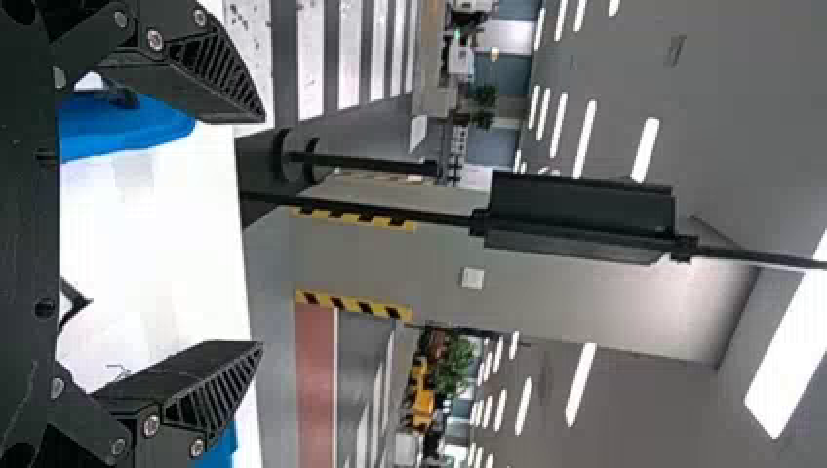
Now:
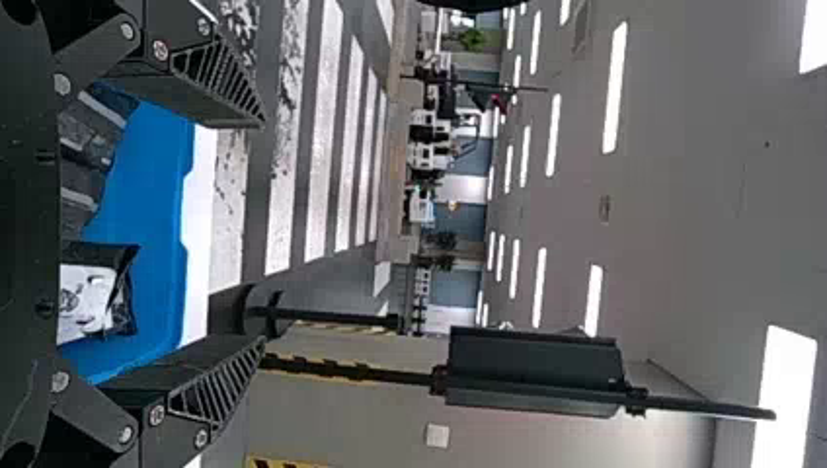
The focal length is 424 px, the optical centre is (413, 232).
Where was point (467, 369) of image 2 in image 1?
[508, 212]
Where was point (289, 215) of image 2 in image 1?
[320, 57]
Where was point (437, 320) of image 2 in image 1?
[473, 179]
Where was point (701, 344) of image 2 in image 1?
[760, 199]
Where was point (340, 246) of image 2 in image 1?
[375, 95]
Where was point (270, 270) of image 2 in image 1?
[304, 115]
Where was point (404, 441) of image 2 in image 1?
[441, 282]
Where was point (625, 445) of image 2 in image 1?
[656, 295]
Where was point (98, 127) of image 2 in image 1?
out of view
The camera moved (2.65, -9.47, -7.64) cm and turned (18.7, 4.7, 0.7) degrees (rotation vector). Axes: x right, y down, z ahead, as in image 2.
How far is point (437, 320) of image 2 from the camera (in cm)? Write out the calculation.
Same point in image 1: (473, 179)
Lens distortion: small
Without the rotation = (473, 179) rotated by (-18.7, -4.7, -0.7) degrees = (438, 318)
Disparity in y = 318 - 320 = -2 px, too small to triangulate
Depth by eye ≈ 1289.8 cm
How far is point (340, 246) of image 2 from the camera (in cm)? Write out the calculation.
Same point in image 1: (375, 95)
Lens distortion: small
Without the rotation = (375, 95) rotated by (-18.7, -4.7, -0.7) degrees = (341, 238)
Disparity in y = 238 - 246 = -8 px, too small to triangulate
Depth by eye ≈ 453.0 cm
